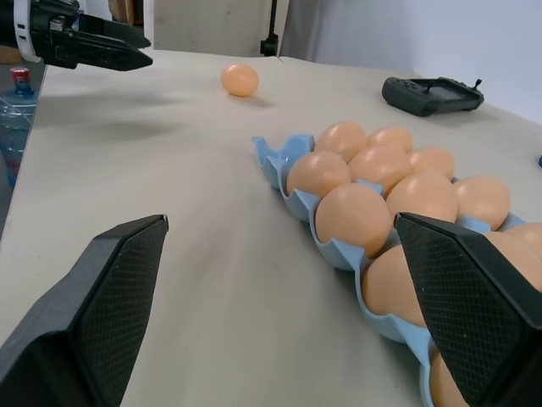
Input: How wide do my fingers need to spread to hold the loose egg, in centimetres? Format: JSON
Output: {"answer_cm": 5.0}
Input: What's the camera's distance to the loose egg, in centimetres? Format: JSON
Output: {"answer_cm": 43.5}
